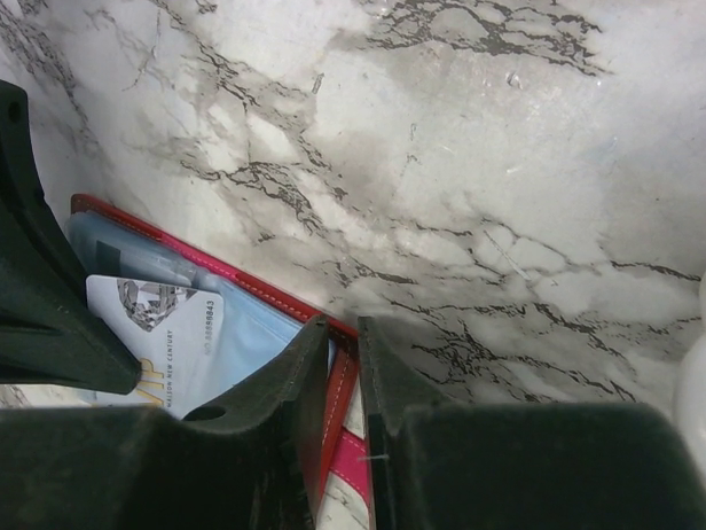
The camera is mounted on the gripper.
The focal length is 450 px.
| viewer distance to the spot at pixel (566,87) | 11 cm |
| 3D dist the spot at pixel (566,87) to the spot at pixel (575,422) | 10 cm |
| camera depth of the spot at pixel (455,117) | 12 cm |
